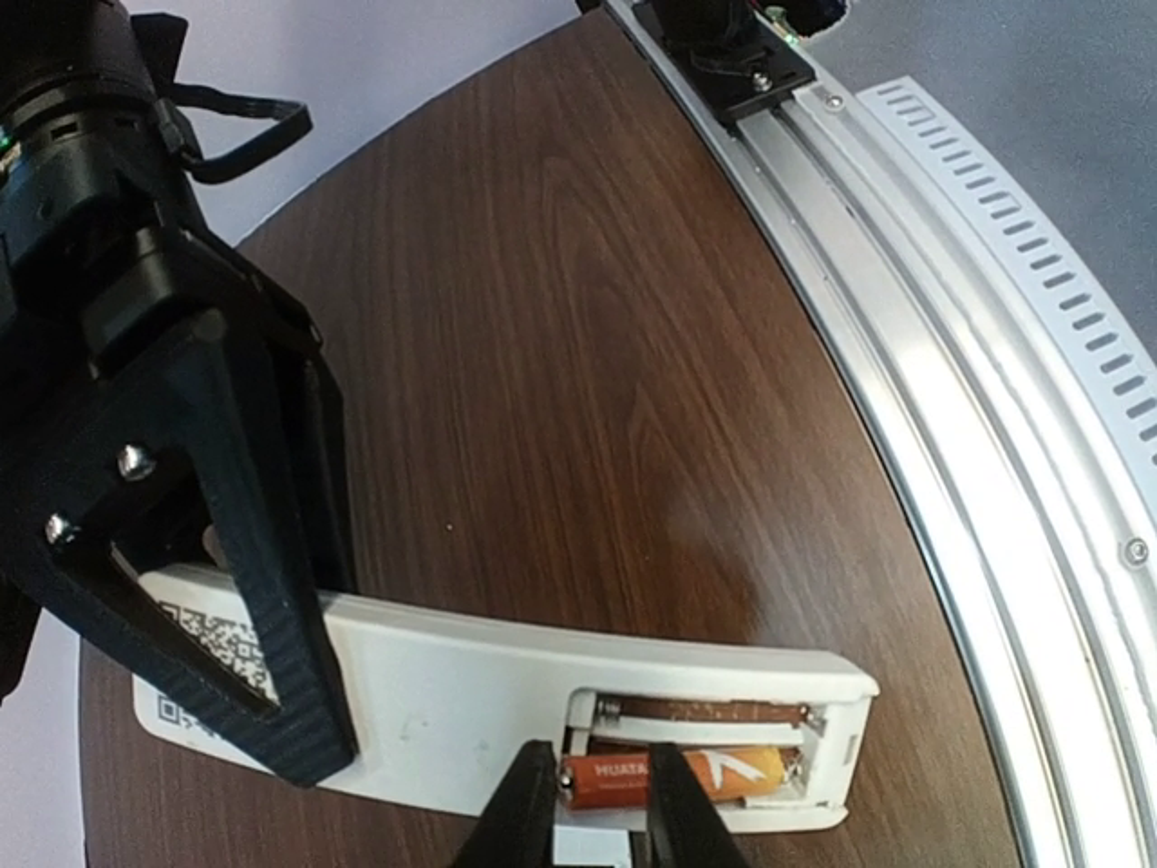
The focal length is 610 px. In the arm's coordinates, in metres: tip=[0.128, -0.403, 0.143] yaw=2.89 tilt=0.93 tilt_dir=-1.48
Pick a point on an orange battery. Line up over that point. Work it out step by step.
Orange battery: at (733, 773)
Going straight down, the gripper lands at: (607, 766)
Offset right in the picture ≈ 0.018 m
Offset up in the picture ≈ -0.003 m
Picture right, in the arm's axes = (cos(yaw), sin(yaw)) = (cos(2.89), sin(2.89)) = (-0.969, 0.249)
Picture up, in the arm's axes = (-sin(yaw), cos(yaw)) = (-0.249, -0.969)
Move = offset right × picture right + offset up × picture up = 0.018 × (-0.969, 0.249) + (-0.003) × (-0.249, -0.969) = (-0.017, 0.007) m
New position = tip + move = (0.128, -0.403) + (-0.017, 0.007) = (0.111, -0.396) m
Length of the move = √((-0.017)² + 0.007²) = 0.018 m
Lined up before moving (within 0.02 m)? 0.018 < 0.02, so yes
